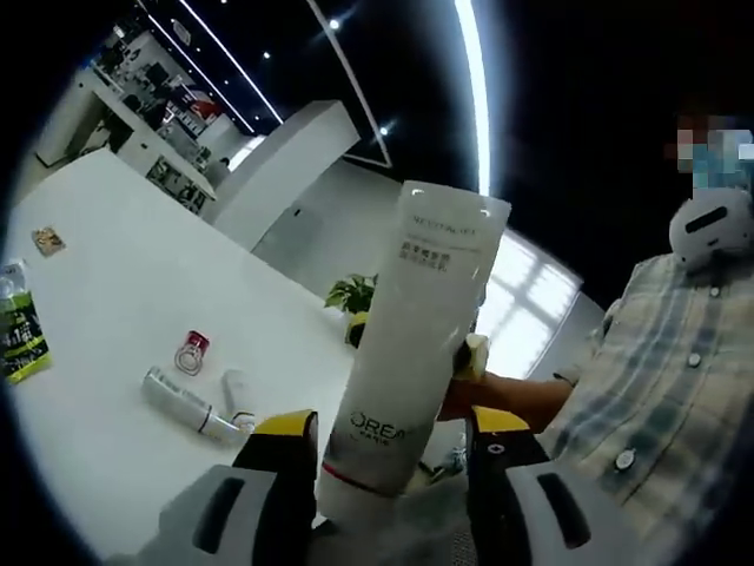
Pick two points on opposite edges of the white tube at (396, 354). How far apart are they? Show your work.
Actual size: about 3.9 cm
Opposite edges: (360, 343), (451, 371)
Size in pixels = sqrt((451 - 360)^2 + (371 - 343)^2) = 95 px
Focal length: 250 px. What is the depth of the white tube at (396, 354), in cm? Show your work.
Depth = focal length * actual size / size in pixels = 250 * 3.9 / 95 = 10.3 cm
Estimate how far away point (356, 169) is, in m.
3.521
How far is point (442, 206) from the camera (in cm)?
11.1
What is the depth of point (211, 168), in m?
3.032
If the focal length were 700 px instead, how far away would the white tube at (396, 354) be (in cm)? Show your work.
Depth = focal length * actual size / size in pixels = 700 * 3.9 / 95 = 28.7 cm
